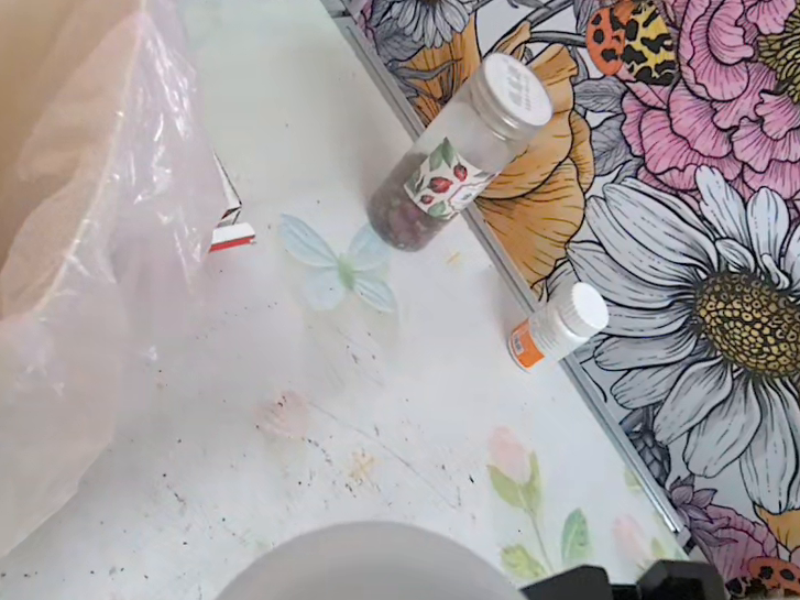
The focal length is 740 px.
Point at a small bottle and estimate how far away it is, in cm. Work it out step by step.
Pixel: (497, 110)
Opposite edges: (382, 238), (532, 73)
Size in the image = √((532 - 382)² + (238 - 73)²) = 223 px
Actual size ≈ 17.7 cm
Depth = focal length × actual size / size in the image = 740 × 17.7 / 223 = 58.7 cm
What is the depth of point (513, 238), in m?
0.799
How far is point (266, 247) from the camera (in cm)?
57.3
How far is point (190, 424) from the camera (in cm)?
47.2
